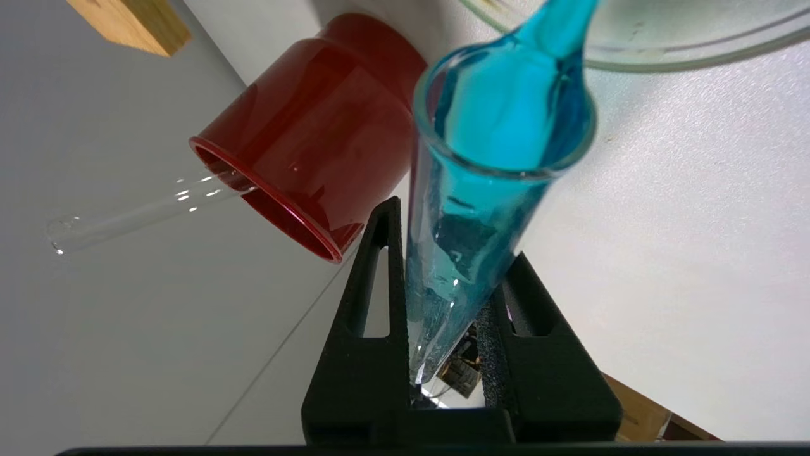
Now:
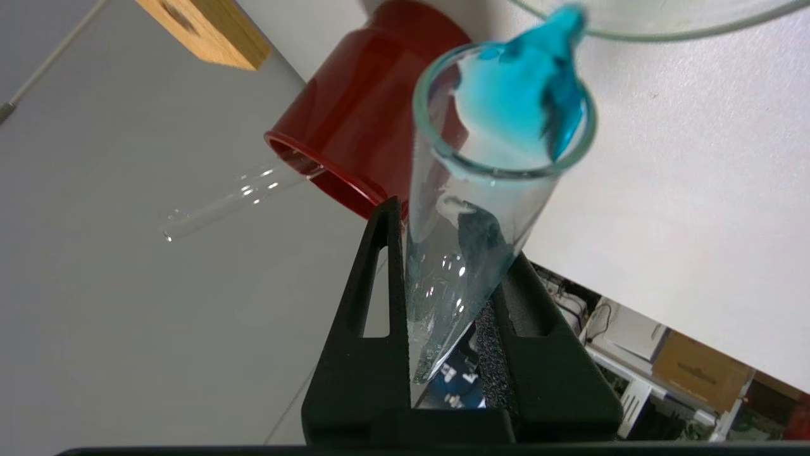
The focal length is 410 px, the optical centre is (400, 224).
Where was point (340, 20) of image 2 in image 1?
[292, 31]
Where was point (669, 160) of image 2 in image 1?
[617, 206]
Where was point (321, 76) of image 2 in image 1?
[263, 83]
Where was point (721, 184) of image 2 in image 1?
[665, 234]
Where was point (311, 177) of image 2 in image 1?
[243, 193]
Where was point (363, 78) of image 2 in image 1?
[308, 90]
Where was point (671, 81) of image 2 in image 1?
[626, 126]
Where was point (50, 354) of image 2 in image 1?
out of view
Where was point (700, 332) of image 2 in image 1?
[634, 379]
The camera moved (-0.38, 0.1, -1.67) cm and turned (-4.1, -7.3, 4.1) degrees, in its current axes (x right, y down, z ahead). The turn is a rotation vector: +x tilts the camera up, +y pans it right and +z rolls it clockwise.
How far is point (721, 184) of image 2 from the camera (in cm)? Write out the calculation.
In image 1: (665, 234)
Lens distortion: small
Without the rotation = (665, 234) rotated by (4.1, 7.3, -4.1) degrees = (746, 181)
Parallax in x = 746 - 721 = 25 px
Pixels from centre = 746 - 400 = 346 px
Depth = (focal length * move right - pixels from centre * move ahead) / parallax = (410 * (-0.38) - 346 * (-1.67)) / 25 = (-155.8 - (-577.82)) / 25 = 422.02 / 25 = 16.9 cm
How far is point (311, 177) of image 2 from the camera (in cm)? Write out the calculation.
In image 1: (243, 193)
Lens distortion: small
Without the rotation = (243, 193) rotated by (4.1, 7.3, -4.1) degrees = (297, 174)
Parallax in x = 297 - 311 = -14 px
Pixels from centre = 297 - 400 = -103 px
Depth = (focal length * move right - pixels from centre * move ahead) / parallax = (410 * (-0.38) - (-103) * (-1.67)) / (-14) = (-155.8 - 172.01) / (-14) = -327.81 / (-14) = 23.4 cm
